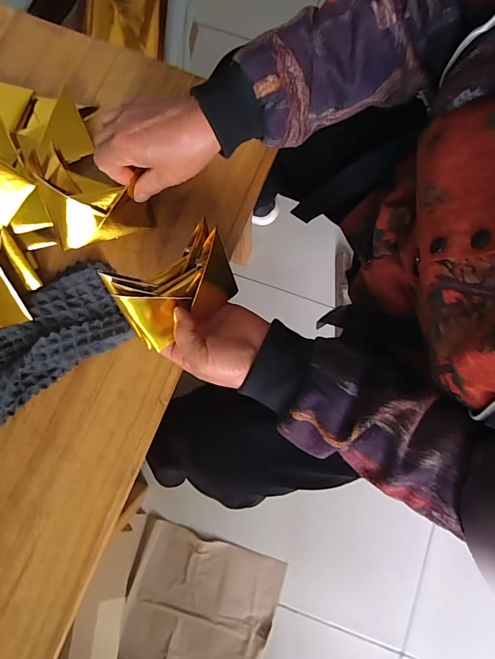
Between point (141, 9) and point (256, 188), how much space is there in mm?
859

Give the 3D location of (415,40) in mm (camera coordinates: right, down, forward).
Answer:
(130, -225, 285)

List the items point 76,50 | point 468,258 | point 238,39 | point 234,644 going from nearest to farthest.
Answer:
point 468,258 < point 76,50 < point 234,644 < point 238,39

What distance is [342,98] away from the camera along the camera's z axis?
318mm

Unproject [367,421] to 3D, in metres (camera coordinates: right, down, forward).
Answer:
(0.090, 0.068, 0.304)

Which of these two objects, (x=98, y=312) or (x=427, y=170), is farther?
(x=98, y=312)

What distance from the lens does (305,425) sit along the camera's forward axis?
321 millimetres

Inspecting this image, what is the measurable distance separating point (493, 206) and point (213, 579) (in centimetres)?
82.2

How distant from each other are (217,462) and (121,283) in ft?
0.66

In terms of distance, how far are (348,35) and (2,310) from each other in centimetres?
38.7

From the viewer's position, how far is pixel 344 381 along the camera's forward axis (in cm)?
31.7

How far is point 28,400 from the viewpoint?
1.283ft

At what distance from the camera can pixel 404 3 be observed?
273mm

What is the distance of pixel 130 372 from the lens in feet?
1.30

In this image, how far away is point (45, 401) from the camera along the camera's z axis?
392 mm

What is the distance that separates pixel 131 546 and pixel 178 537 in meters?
0.09

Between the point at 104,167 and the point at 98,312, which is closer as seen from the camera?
the point at 104,167

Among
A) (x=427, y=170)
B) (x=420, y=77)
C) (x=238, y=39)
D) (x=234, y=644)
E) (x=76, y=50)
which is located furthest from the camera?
(x=238, y=39)

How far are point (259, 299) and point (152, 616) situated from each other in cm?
64.0

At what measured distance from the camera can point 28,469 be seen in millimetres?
388

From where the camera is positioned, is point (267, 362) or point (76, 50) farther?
point (76, 50)

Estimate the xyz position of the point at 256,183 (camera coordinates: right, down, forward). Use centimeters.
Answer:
(0.9, -16.1, 41.6)

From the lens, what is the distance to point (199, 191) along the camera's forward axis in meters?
0.42
